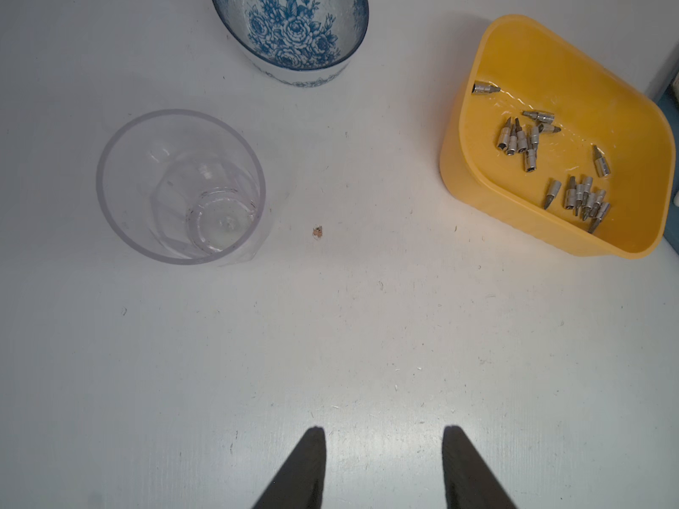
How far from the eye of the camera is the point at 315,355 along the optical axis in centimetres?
25.7

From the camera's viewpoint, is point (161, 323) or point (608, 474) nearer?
point (161, 323)

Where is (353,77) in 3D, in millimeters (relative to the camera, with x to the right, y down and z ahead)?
(16, -166, 292)

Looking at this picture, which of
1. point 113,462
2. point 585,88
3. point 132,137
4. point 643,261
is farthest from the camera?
point 643,261

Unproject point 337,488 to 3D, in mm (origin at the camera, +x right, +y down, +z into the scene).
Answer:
(-1, 198, 251)

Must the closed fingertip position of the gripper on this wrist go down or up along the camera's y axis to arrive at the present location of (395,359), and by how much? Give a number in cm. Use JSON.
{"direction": "down", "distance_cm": 4.4}

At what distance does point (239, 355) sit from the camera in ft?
0.805

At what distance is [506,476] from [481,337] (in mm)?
139

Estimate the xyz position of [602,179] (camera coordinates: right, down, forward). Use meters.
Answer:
(0.326, -0.087, 0.333)

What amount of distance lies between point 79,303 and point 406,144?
1.014ft

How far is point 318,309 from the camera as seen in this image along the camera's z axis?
10.32 inches

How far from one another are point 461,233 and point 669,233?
30.8 centimetres

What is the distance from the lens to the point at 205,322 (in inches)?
9.60

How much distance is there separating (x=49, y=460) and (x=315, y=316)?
21.0 centimetres

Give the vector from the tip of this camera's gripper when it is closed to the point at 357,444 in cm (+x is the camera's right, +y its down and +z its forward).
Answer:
(1.1, 11.1, 16.5)

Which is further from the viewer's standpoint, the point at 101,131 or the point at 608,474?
the point at 608,474

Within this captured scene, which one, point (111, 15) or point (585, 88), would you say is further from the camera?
point (585, 88)

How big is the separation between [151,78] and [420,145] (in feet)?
0.816

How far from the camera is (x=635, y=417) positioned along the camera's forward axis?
1.043ft

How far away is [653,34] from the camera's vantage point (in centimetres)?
39.2

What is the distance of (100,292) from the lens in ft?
0.765

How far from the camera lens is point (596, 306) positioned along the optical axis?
328 mm

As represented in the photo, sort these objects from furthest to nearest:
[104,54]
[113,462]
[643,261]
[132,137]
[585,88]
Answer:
[643,261], [585,88], [104,54], [113,462], [132,137]

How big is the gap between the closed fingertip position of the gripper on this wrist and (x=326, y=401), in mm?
178

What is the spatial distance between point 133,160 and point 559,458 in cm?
46.7

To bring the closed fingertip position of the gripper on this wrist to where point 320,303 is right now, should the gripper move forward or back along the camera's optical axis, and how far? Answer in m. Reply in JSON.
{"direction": "forward", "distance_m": 0.170}

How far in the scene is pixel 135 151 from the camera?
0.176 meters
